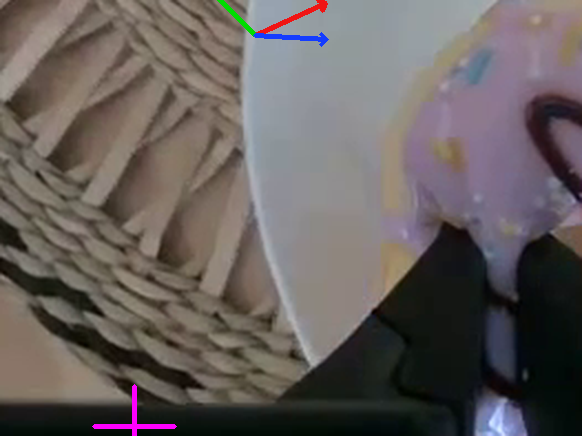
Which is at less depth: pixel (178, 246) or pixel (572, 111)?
pixel (572, 111)
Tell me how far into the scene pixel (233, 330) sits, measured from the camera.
16.4 centimetres
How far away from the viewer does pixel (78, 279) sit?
17.7 centimetres
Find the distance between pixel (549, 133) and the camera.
9.6 centimetres
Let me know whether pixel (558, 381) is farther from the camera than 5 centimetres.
yep
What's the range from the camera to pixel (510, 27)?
10.0 centimetres
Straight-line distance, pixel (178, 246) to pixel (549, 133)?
9.6 centimetres
